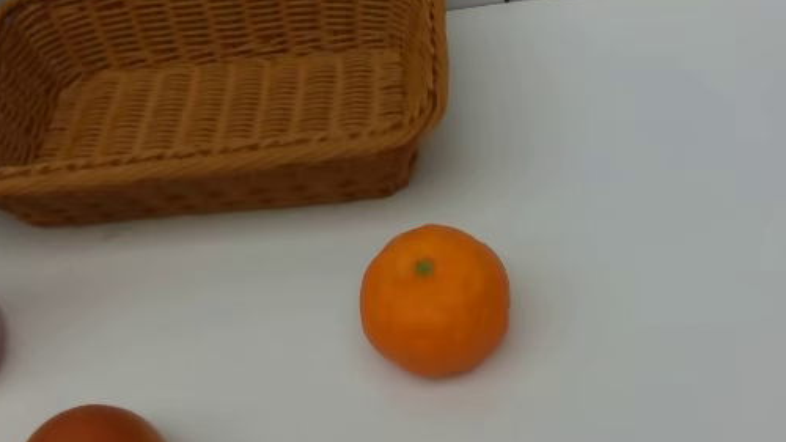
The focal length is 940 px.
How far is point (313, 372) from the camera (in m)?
0.468
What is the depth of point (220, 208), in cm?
55.0
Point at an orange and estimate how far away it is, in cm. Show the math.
Location: (434, 301)
Endpoints: (434, 225), (434, 378)
Apparent size = 378 - 225 = 153 px
Physical size ≈ 7.2 cm
Distance = focal length * physical size / apparent size = 940 * 7.2 / 153 = 44.2 cm
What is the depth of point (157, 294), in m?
0.520
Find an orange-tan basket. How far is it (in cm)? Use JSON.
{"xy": [200, 175], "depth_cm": 49.4}
